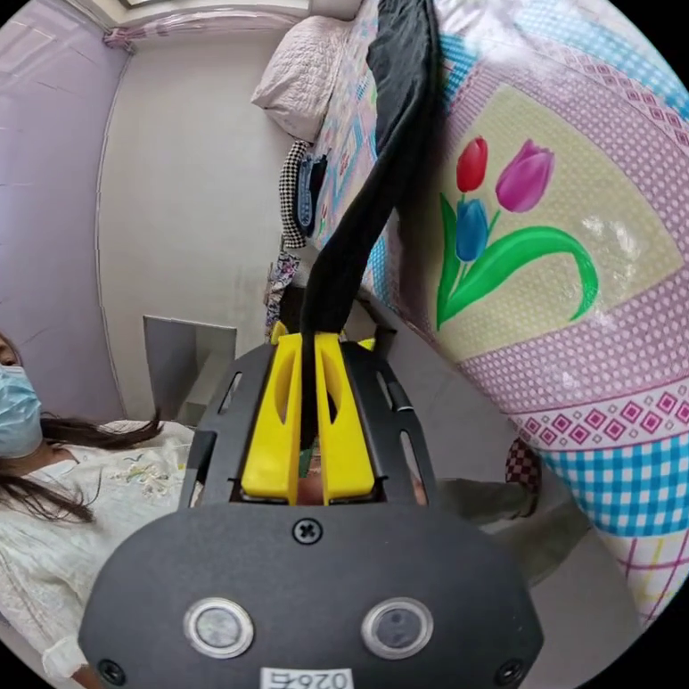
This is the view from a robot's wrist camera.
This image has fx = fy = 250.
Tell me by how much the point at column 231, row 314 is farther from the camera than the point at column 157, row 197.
Around 2.3 ft.
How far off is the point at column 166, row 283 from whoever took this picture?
Around 5.7 ft.
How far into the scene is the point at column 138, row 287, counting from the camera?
Around 5.4 ft.
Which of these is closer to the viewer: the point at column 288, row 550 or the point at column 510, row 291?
The point at column 288, row 550.
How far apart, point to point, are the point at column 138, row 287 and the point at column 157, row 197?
Around 2.6 ft.
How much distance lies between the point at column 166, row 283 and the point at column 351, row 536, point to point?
Around 7.6 ft.
